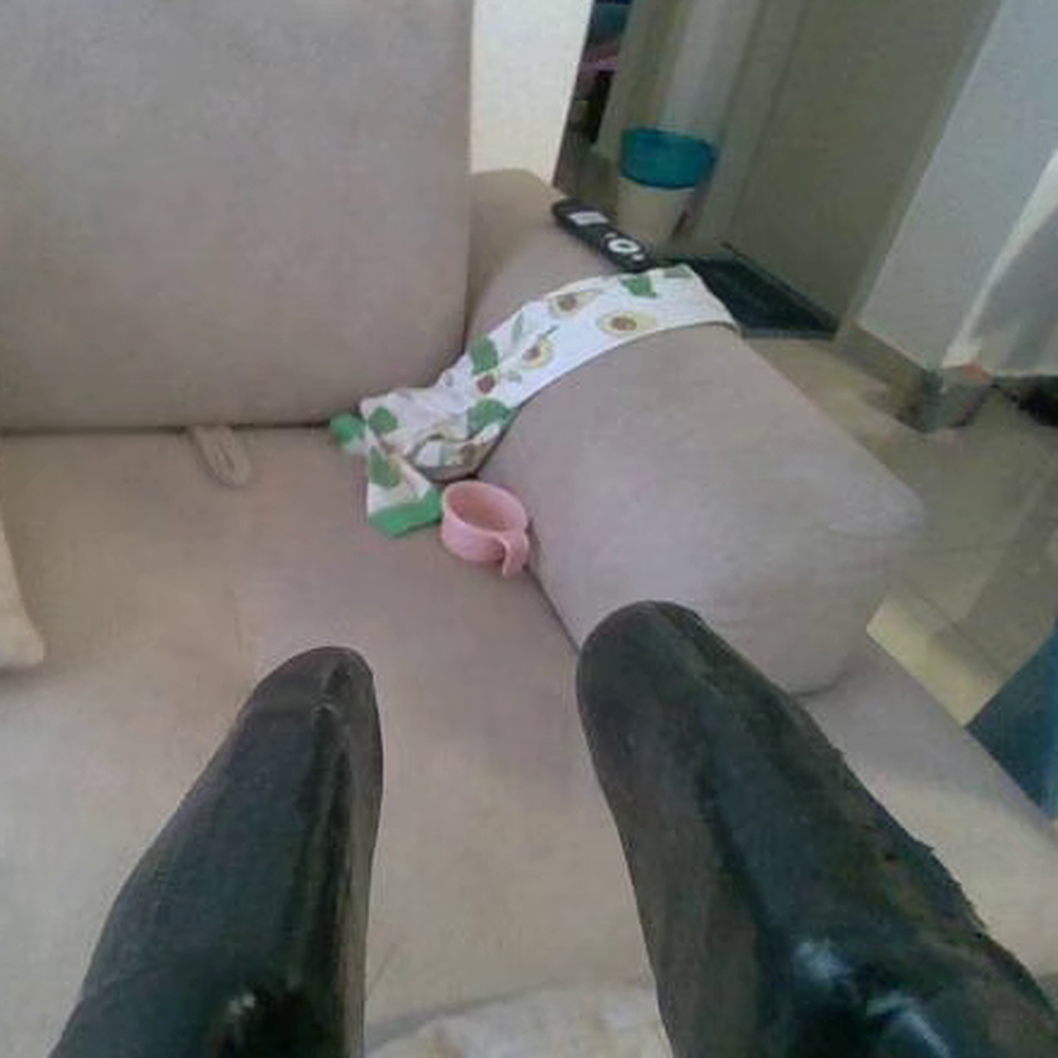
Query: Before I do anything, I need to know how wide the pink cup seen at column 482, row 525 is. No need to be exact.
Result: 8 centimetres
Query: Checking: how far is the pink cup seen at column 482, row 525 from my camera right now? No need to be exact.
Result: 83 centimetres
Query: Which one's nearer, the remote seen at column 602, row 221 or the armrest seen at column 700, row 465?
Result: the armrest
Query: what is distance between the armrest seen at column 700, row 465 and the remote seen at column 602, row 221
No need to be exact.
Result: 39 centimetres
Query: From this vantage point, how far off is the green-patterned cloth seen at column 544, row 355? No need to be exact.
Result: 87 centimetres
